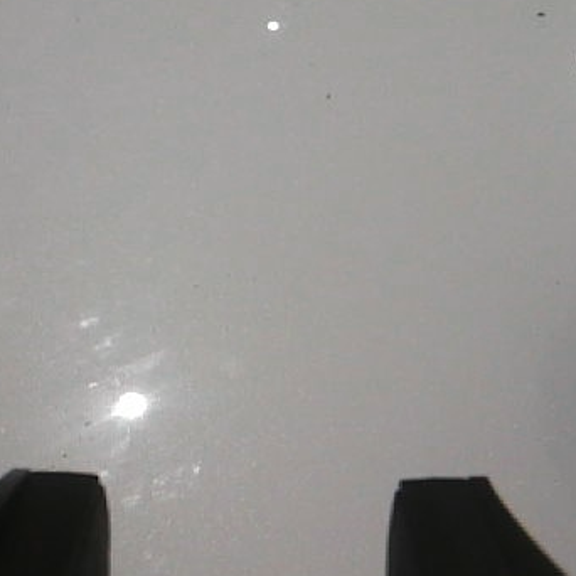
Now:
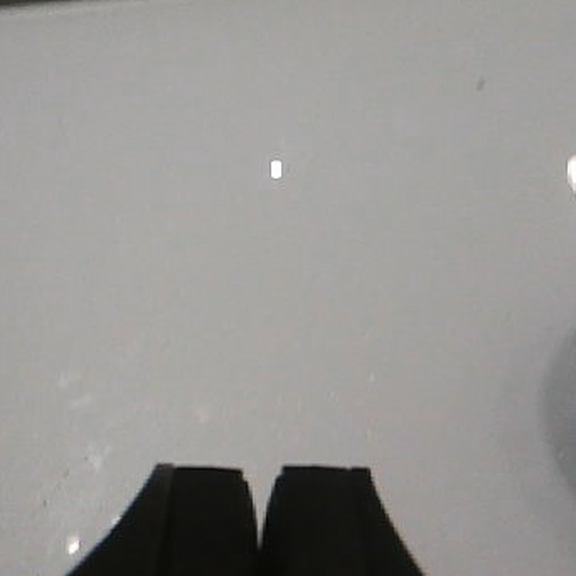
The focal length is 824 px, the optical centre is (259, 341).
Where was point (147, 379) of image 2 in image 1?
[173, 323]
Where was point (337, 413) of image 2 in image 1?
[373, 376]
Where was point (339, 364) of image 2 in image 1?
[377, 321]
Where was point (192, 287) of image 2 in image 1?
[223, 218]
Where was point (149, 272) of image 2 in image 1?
[175, 196]
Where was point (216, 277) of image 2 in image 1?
[248, 209]
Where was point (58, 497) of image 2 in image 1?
[79, 449]
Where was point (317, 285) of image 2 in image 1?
[356, 227]
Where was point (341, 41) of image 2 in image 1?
out of view
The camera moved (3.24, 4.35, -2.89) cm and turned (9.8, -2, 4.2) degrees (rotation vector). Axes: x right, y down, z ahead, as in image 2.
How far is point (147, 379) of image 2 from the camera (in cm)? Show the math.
In image 1: (173, 323)
Lens distortion: small
Corrected for the turn = (173, 323) rotated by (-9.8, 2, -4.2) degrees = (205, 470)
Disparity in y = 470 - 379 = 91 px
Pixels from centre = 470 - 341 = 129 px
Depth = (focal length · move down - pixels from centre · move ahead) / disparity = (824 · 4.35 - 129 · (-2.89)) / 91 = (3584.4 - (-372.81)) / 91 = 3957.21 / 91 = 43.5 cm
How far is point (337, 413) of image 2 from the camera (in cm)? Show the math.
In image 1: (373, 376)
Lens distortion: small
Corrected for the turn = (373, 376) rotated by (-9.8, 2, -4.2) degrees = (413, 510)
Disparity in y = 510 - 413 = 97 px
Pixels from centre = 510 - 341 = 169 px
Depth = (focal length · move down - pixels from centre · move ahead) / disparity = (824 · 4.35 - 169 · (-2.89)) / 97 = (3584.4 - (-488.41)) / 97 = 4072.81 / 97 = 42.0 cm
